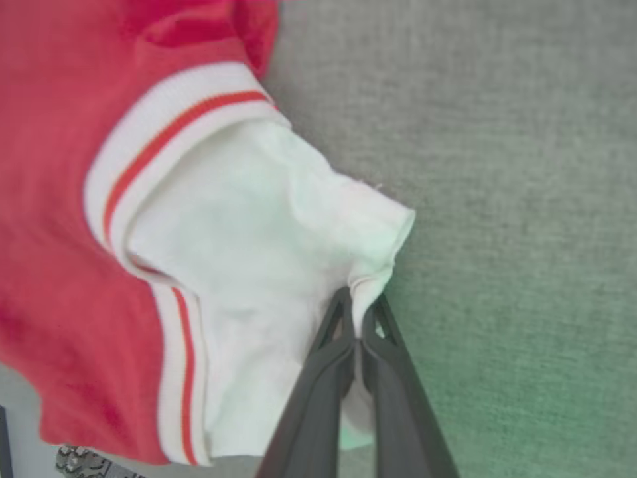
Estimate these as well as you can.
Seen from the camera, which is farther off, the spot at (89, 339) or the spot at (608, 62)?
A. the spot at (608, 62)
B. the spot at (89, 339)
B.
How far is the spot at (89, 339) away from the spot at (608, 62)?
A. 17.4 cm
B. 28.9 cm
A.
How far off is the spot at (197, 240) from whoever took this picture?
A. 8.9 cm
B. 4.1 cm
A.
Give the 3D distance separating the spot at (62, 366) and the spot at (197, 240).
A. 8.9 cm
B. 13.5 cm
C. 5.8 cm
A.
